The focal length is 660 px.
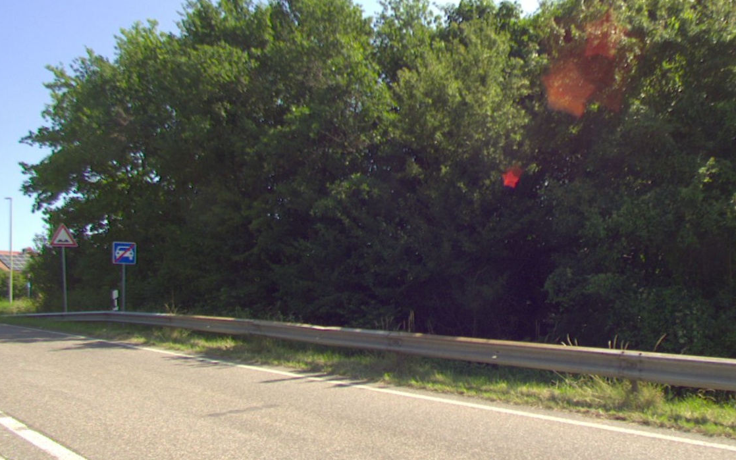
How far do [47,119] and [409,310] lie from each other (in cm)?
2558

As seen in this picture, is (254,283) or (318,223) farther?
(254,283)

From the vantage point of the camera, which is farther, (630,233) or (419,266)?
(419,266)

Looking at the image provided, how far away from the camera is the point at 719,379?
6421 mm

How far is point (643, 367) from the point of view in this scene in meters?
7.12

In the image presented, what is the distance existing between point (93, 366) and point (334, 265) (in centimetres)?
777

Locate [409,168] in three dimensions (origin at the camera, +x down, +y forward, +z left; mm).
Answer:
(-1725, 19229, -1220)

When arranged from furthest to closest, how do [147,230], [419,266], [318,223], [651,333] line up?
1. [147,230]
2. [318,223]
3. [419,266]
4. [651,333]

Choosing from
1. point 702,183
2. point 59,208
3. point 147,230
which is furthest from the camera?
point 59,208

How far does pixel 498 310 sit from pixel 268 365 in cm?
699

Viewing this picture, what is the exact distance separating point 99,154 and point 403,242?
738 inches

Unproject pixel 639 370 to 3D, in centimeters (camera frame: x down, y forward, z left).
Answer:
(156, 712, -308)

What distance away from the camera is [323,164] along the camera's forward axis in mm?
20467

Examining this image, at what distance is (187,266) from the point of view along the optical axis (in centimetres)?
2349

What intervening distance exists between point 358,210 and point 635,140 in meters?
7.79

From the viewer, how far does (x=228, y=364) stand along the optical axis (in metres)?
11.7

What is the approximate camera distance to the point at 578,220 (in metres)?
12.5

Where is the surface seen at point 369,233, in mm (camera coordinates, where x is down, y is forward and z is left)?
(109, 17488, -75)

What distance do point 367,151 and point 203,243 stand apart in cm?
649

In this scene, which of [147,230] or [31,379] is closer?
[31,379]

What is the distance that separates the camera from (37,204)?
32.8 m

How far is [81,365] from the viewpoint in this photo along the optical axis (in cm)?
1199

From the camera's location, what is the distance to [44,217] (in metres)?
35.4
